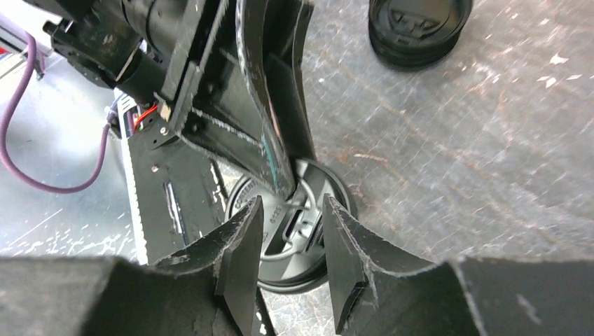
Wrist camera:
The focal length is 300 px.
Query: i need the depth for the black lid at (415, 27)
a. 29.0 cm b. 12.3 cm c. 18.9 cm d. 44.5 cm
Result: a
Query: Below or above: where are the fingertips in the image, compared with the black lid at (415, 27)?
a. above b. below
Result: b
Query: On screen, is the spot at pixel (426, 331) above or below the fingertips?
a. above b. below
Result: b
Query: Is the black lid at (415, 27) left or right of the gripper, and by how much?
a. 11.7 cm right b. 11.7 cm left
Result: a
